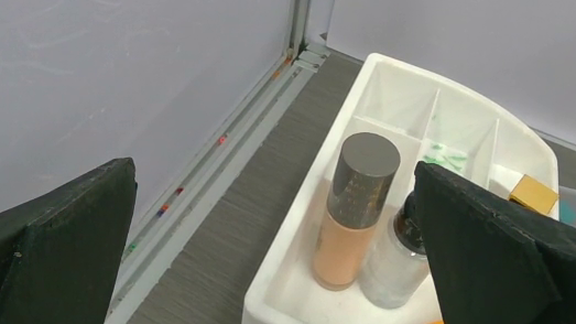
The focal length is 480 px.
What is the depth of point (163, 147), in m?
0.584
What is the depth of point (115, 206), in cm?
13.1
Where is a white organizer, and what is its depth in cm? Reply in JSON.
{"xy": [315, 311], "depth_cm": 29.6}
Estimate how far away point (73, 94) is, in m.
0.404
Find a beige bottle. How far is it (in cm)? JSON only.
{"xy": [368, 162], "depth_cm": 23.4}
